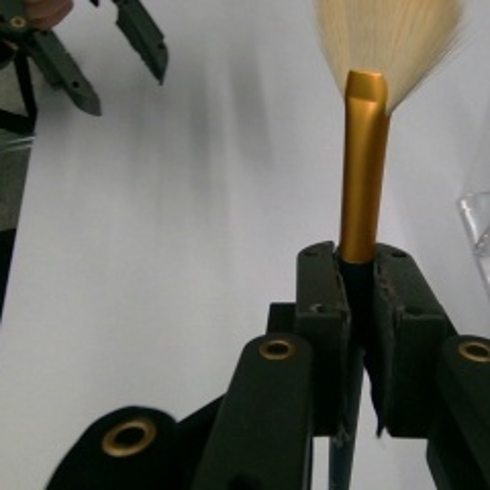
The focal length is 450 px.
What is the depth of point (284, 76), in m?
0.350
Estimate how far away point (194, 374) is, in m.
0.244
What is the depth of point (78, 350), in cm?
25.7
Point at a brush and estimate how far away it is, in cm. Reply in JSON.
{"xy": [388, 37], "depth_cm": 7.8}
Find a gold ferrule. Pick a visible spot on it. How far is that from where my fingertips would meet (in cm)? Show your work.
Where the fingertips would meet: pixel (341, 271), depth ≈ 11.2 cm
Gold ferrule: pixel (368, 117), depth ≈ 8.0 cm
Forward = object depth - fingertip depth = 8.0 - 11.2 = -3.2 cm
Right of the fingertips ≈ 0.2 cm
Down from the fingertips ≈ -3.0 cm
Straight-line distance = √(forward² + right² + down²) = √((-3.2)² + 0.2² + (-3.0)²) = 4.4 cm
